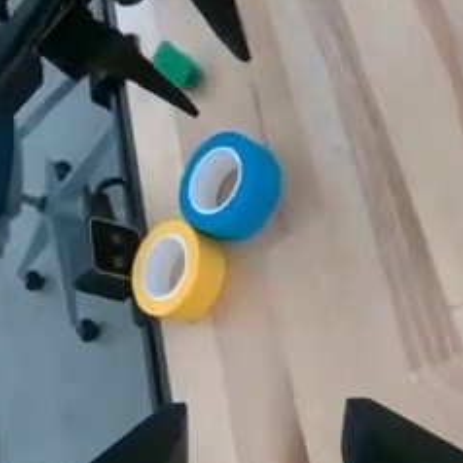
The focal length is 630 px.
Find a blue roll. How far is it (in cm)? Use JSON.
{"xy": [232, 178], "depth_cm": 38.4}
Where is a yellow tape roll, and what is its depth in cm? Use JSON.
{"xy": [181, 261], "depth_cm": 40.0}
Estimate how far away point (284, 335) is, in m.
0.354
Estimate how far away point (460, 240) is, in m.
0.294
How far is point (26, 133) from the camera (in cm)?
237.7
